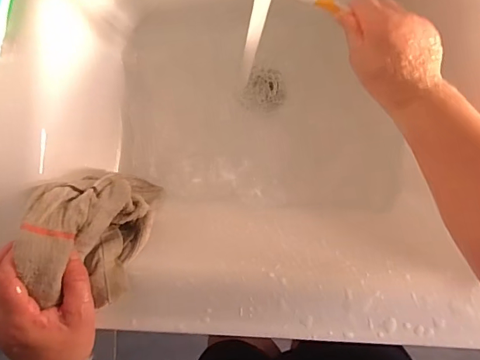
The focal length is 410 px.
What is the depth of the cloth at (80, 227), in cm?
39.0
